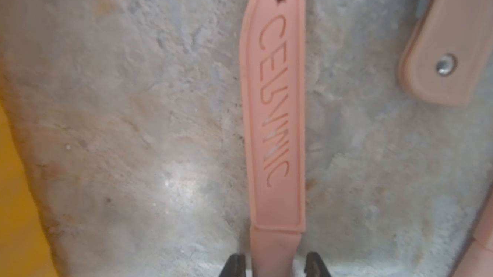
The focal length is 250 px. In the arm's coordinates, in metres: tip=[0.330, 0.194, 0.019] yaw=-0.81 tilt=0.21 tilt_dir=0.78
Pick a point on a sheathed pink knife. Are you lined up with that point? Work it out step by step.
Sheathed pink knife: pixel (274, 103)
Where the gripper would land: (276, 261)
Error right in the image ≈ -0.001 m
Error up in the image ≈ 0.057 m
Image right, in the arm's axes = (cos(yaw), sin(yaw)) = (cos(-0.81), sin(-0.81)) = (0.689, -0.724)
Image up, in the arm's axes = (-sin(yaw), cos(yaw)) = (0.724, 0.689)
Move = error right × image right + error up × image up = -0.001 × (0.689, -0.724) + 0.057 × (0.724, 0.689) = (0.041, 0.040) m
New position = tip + move = (0.330, 0.194) + (0.041, 0.040) = (0.371, 0.234) m
Length of the move = √(0.041² + 0.040²) = 0.057 m
Lined up (within 0.02 m)? 0.057 ≥ 0.02, so no
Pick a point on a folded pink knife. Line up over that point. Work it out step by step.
Folded pink knife: pixel (466, 22)
Where the gripper would land: (276, 261)
Error right in the image ≈ 0.052 m
Error up in the image ≈ 0.080 m
Image right, in the arm's axes = (cos(yaw), sin(yaw)) = (cos(-0.81), sin(-0.81)) = (0.689, -0.724)
Image up, in the arm's axes = (-sin(yaw), cos(yaw)) = (0.724, 0.689)
Move = error right × image right + error up × image up = 0.052 × (0.689, -0.724) + 0.080 × (0.724, 0.689) = (0.094, 0.017) m
New position = tip + move = (0.330, 0.194) + (0.094, 0.017) = (0.424, 0.211) m
Length of the move = √(0.094² + 0.017²) = 0.096 m
Lined up already (within 0.02 m)? 0.096 ≥ 0.02, so no
